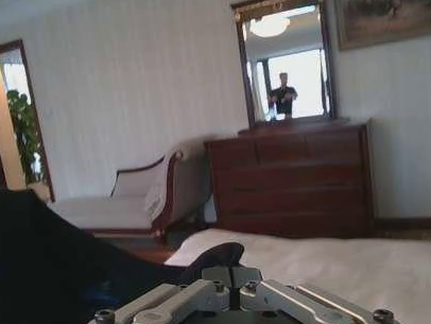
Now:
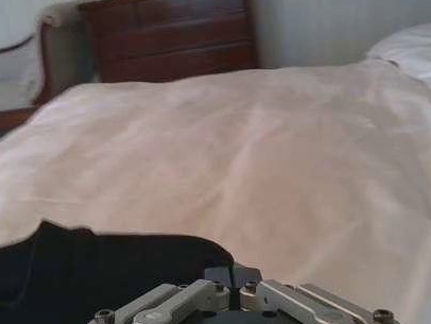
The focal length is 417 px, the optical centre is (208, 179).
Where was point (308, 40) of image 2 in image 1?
[425, 186]
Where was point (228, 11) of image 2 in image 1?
[344, 156]
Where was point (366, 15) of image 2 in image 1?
out of view
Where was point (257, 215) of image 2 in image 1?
out of view
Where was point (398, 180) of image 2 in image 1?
out of view
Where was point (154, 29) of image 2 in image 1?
[270, 167]
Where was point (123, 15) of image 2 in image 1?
[243, 153]
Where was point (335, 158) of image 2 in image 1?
out of view
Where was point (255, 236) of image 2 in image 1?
out of view
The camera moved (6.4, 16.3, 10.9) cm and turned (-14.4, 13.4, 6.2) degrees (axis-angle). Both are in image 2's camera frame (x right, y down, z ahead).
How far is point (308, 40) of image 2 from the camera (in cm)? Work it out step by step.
Match in image 1: (425, 186)
Lens distortion: small
With the camera's turn undone = (425, 186) rotated by (14.4, -13.4, -6.2) degrees = (311, 66)
Parallax in y = 66 - 40 = 26 px
Pixels from centre = 66 - 179 = -113 px
Depth = (focal length × move down - pixels from centre × move ahead) / parallax = (417 × 16.3 - (-113) × 10.9) / 26 = (6797.1 - (-1231.7)) / 26 = 8028.8 / 26 = 308.8 cm
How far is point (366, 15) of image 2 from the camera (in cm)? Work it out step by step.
Match in image 1: out of view, so can't triangulate
Depth ≈ 295.9 cm
